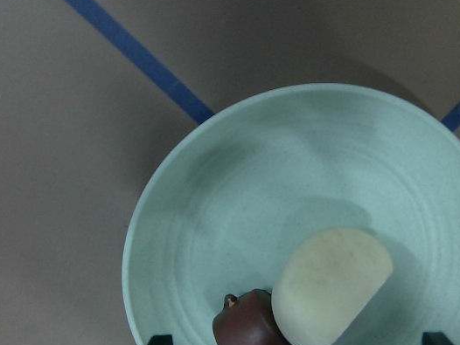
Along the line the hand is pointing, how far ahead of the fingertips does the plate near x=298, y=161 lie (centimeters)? 6.4 centimeters.
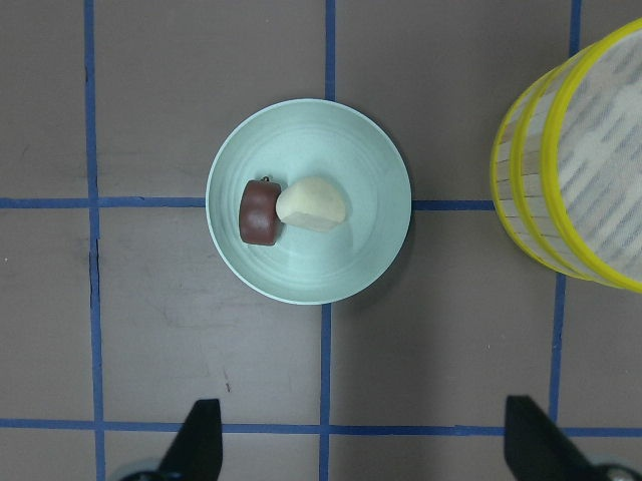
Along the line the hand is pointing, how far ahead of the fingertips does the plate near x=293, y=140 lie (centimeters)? 32.2 centimeters.
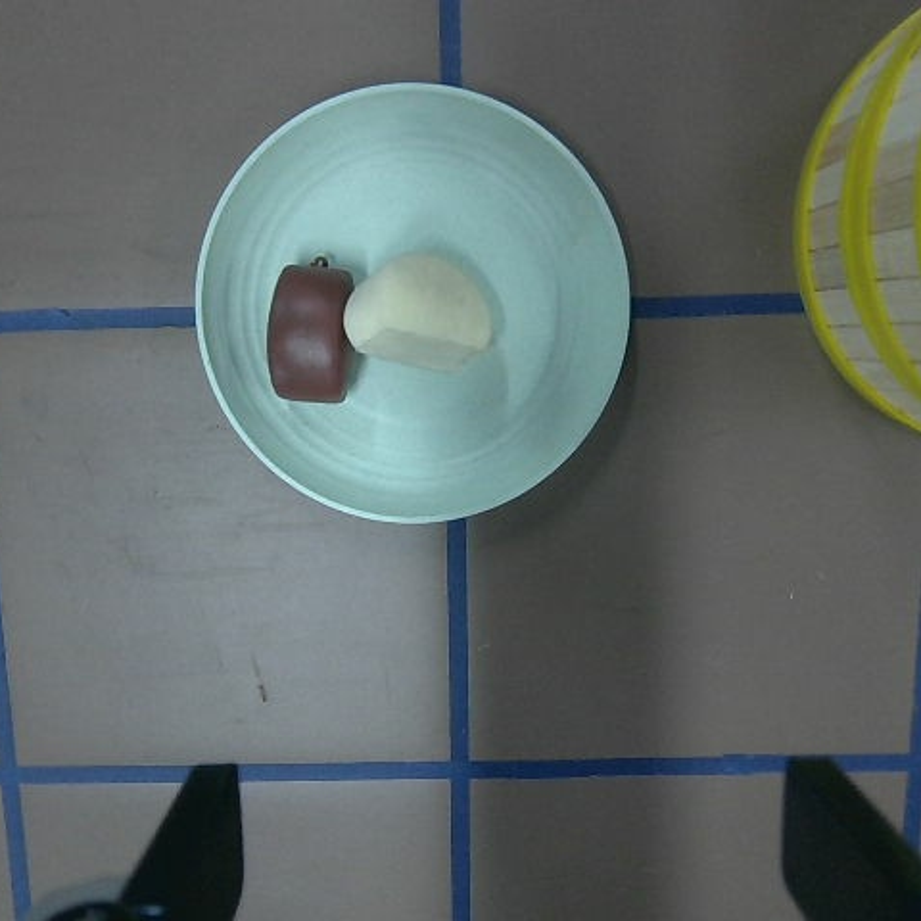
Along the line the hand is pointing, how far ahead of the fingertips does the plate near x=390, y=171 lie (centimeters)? 27.8 centimeters.
